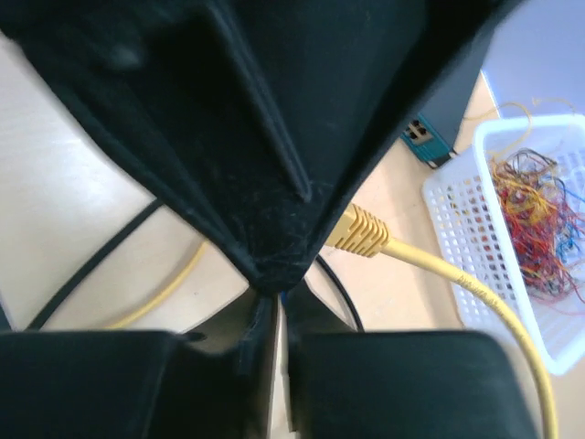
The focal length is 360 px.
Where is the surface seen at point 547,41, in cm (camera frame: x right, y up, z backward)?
(37.6, 26.8, -52.9)

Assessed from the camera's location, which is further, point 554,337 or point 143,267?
point 554,337

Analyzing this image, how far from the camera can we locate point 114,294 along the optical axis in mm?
251

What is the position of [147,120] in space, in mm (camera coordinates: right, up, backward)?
(-25, 17, -61)

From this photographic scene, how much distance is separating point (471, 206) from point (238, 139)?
0.366 meters

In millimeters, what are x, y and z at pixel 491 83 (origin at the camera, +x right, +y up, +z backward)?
(335, 235, -607)

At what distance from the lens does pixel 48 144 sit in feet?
0.814

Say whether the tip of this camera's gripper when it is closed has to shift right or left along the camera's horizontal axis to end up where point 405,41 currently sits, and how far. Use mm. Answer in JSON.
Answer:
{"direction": "right", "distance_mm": 23}

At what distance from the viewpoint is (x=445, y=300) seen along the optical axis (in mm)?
436

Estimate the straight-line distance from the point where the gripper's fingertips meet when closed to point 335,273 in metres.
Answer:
0.215

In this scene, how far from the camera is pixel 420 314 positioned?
1.336 ft

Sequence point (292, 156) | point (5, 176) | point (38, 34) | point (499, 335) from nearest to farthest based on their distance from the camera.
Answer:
point (38, 34), point (292, 156), point (5, 176), point (499, 335)

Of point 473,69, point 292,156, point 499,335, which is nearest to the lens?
point 292,156

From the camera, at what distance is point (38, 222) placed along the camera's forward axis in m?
0.236

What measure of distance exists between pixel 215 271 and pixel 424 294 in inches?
9.97

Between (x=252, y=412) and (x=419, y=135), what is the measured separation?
429mm

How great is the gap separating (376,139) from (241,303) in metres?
0.057

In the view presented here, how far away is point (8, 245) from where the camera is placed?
226mm

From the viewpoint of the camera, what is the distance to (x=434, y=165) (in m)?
0.469

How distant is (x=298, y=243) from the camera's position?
3.33 inches

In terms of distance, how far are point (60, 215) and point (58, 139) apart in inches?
2.16

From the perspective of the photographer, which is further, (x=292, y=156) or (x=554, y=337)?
(x=554, y=337)

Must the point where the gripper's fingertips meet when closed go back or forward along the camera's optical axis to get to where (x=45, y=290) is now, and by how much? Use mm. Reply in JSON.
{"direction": "forward", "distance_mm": 82}

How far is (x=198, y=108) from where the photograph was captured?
2.41 inches

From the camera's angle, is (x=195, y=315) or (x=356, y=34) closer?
(x=356, y=34)

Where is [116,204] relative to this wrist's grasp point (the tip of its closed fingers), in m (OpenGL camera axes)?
(-0.125, 0.032, -0.114)
